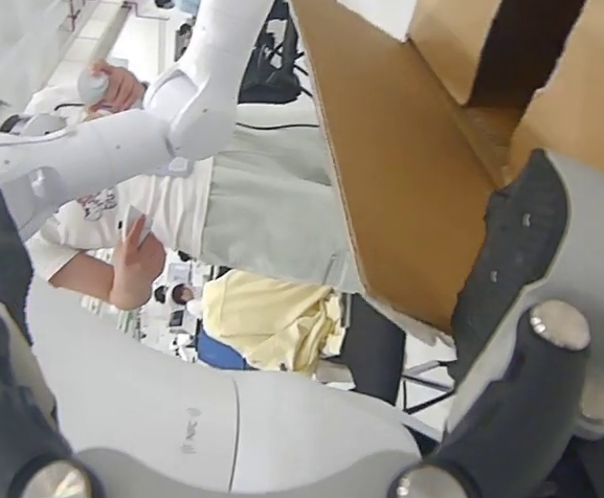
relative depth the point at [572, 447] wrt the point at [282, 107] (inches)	-33.2
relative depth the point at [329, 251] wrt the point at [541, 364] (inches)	34.8
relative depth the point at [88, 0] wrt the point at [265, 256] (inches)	192.4
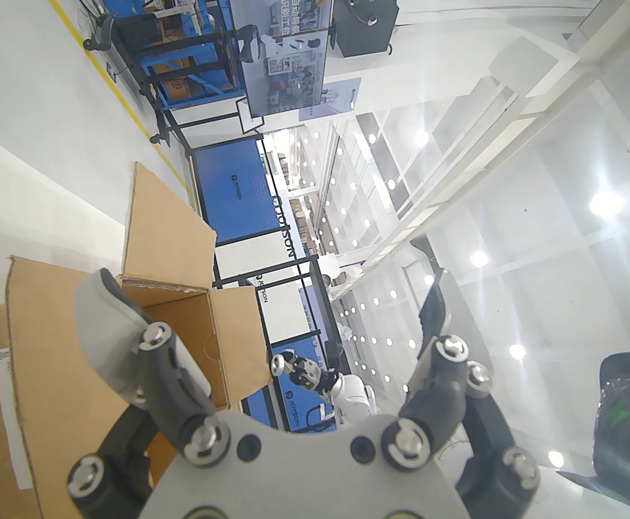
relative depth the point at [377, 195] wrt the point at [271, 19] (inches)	157.5
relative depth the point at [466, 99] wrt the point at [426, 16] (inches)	48.6
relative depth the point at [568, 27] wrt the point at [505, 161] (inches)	-54.0
